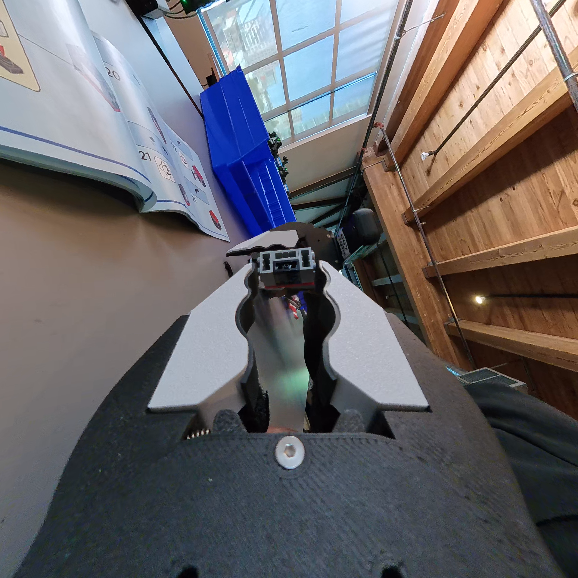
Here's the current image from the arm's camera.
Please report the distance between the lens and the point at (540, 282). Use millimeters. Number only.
2936
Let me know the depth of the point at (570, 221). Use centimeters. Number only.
236.9
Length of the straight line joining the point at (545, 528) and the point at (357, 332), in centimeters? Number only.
30.8
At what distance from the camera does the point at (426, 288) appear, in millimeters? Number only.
4984
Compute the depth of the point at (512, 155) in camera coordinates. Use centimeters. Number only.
269.6
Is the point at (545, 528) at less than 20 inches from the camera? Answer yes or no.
yes
